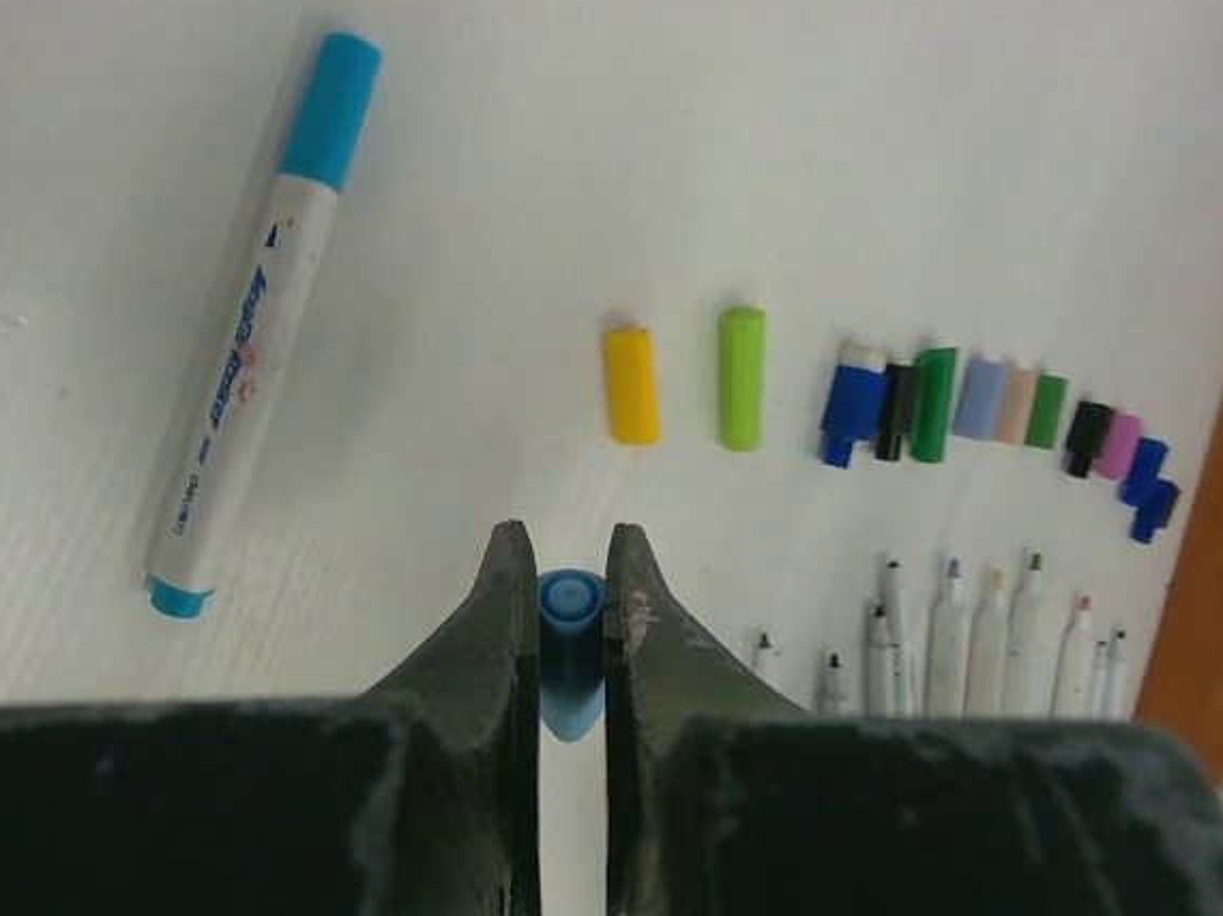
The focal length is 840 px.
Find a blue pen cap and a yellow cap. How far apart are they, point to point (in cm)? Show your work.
Blue pen cap: at (335, 97), depth ≈ 16.5 cm
Yellow cap: at (631, 391), depth ≈ 22.3 cm
Gap across the image ≈ 8.3 cm
Depth gap = 22.3 - 16.5 = 5.8 cm
Straight-line distance = √(gap across the image² + depth gap²) = √(8.3² + 5.8²) = 10.1 cm
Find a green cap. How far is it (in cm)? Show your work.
Location: (741, 322)
Opposite edges: (742, 307), (742, 449)
Size in pixels = 449 - 307 = 142 px
Actual size ≈ 4.1 cm
Depth = focal length × actual size / size in pixels = 840 × 4.1 / 142 = 24.3 cm
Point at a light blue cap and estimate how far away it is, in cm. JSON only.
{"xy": [174, 601], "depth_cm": 16.7}
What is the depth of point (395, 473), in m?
0.197
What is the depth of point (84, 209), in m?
0.153
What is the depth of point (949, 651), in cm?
33.8
